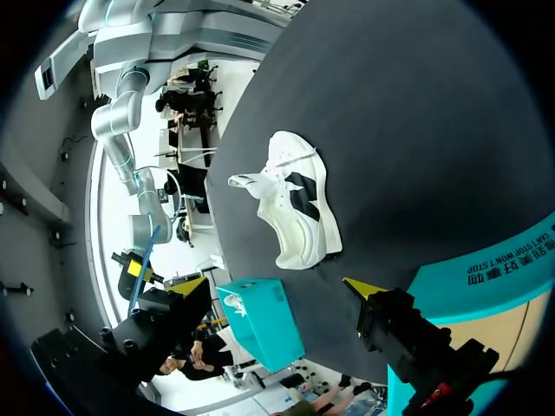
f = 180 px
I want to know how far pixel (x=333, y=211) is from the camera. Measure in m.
0.342 metres
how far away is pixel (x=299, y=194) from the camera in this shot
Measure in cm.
31.8 centimetres
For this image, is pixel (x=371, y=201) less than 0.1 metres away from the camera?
nope
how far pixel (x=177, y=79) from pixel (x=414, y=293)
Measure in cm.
457.6 centimetres
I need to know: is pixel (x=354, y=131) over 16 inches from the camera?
nope
